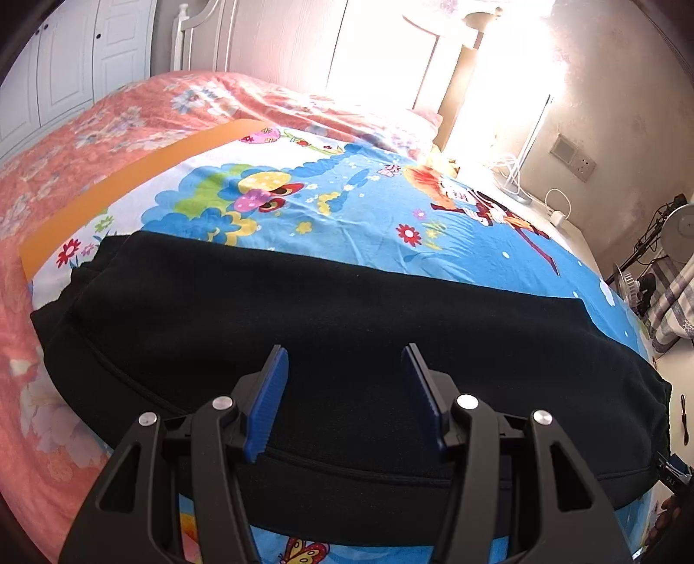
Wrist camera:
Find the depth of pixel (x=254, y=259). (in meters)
0.206
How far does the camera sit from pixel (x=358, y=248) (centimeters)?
27.6
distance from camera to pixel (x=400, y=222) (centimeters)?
32.4
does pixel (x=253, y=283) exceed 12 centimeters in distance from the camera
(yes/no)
Yes.
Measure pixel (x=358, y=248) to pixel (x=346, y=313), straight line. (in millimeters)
97
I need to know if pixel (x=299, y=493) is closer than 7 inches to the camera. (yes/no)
Yes.
